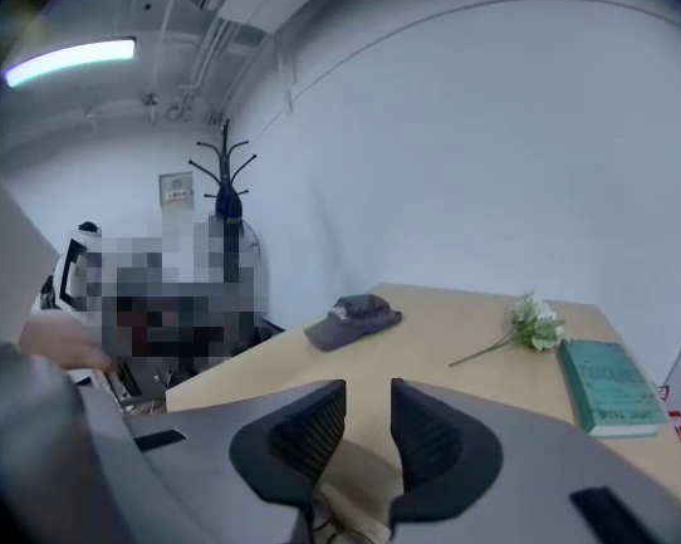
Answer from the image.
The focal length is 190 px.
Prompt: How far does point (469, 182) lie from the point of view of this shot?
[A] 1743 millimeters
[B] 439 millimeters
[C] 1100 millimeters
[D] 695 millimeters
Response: D

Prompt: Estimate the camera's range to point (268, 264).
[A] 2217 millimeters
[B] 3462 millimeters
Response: A

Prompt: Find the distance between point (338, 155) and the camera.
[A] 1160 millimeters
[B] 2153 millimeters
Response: A

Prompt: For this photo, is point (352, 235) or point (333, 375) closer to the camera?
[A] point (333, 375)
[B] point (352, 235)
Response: A

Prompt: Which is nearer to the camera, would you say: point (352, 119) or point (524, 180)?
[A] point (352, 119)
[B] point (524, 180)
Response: B

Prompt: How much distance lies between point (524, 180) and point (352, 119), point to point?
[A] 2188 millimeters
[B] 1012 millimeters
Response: B

